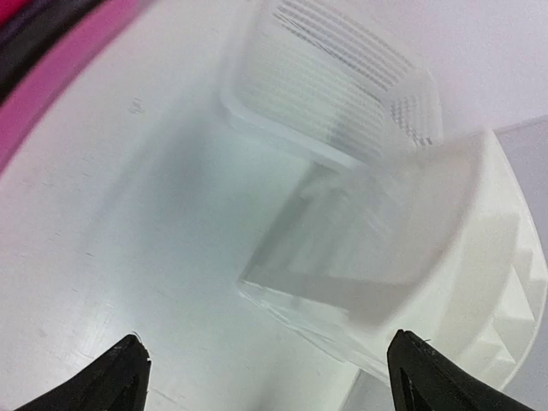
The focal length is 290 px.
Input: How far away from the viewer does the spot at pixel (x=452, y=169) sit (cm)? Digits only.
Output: 18.1
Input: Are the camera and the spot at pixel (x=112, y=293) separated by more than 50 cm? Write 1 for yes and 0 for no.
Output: 0
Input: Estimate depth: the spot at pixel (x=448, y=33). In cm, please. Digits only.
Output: 34.1
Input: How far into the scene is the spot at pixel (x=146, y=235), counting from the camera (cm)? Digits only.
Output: 30.8
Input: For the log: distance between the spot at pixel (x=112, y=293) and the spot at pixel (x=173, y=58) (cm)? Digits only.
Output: 30.1
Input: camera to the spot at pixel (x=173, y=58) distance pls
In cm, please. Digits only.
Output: 34.3
